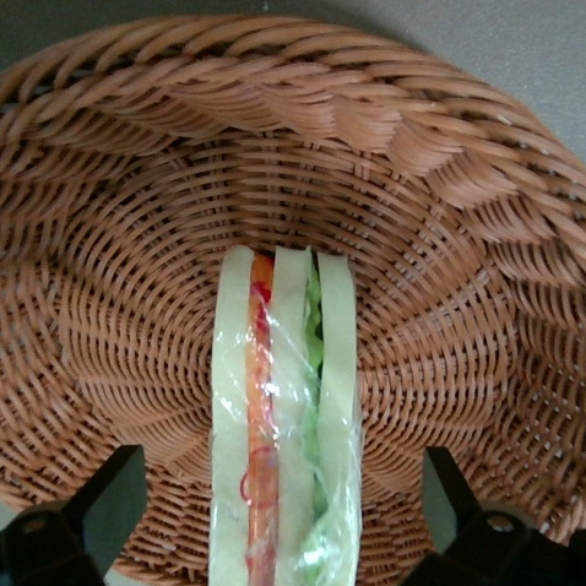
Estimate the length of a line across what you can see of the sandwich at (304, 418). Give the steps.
True size ~ 5.1 cm
Endpoints: (213, 417), (360, 419)
Apparent size = sqrt((360 - 213)**2 + (419 - 417)**2) = 147 px
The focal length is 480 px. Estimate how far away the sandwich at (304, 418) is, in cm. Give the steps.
Depth = focal length * true size / apparent size = 480 * 5.1 / 147 = 16.7 cm
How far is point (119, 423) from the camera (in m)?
0.259
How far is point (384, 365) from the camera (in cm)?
21.6
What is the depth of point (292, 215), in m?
0.181
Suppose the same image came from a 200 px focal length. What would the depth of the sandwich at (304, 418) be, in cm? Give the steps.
Depth = focal length * true size / apparent size = 200 * 5.1 / 147 = 6.9 cm
